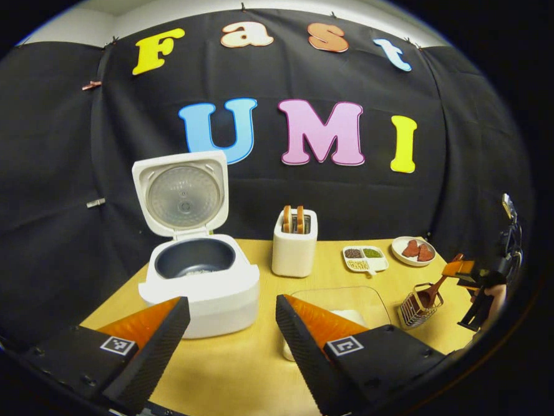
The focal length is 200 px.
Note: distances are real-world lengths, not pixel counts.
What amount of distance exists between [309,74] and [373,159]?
1.491ft

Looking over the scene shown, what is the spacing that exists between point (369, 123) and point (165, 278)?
0.897m

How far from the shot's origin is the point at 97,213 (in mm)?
663

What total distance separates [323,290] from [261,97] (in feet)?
2.556

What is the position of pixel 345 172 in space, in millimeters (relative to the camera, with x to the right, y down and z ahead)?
(281, -156, 756)

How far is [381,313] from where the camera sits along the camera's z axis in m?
0.401

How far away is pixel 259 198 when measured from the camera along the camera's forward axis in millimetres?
798

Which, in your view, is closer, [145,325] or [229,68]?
[145,325]

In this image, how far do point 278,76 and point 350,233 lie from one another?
788 millimetres

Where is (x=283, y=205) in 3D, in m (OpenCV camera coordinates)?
(0.027, -0.013, 0.808)

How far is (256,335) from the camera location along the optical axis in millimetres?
361

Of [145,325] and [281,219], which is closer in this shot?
[145,325]

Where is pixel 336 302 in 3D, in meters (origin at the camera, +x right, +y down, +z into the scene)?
(0.174, 0.279, 0.464)

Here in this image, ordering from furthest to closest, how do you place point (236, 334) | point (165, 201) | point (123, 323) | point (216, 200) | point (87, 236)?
point (87, 236) > point (216, 200) > point (165, 201) > point (236, 334) > point (123, 323)

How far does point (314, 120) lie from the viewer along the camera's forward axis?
0.692 m

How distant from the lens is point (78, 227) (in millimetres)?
549

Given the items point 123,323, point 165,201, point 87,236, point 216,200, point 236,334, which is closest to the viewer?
point 123,323

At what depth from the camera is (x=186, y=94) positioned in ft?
2.066

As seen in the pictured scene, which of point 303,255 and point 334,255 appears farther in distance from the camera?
point 334,255

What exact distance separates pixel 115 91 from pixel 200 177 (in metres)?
0.767

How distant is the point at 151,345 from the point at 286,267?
516 mm

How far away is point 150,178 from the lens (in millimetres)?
392

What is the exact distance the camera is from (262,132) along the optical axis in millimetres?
714
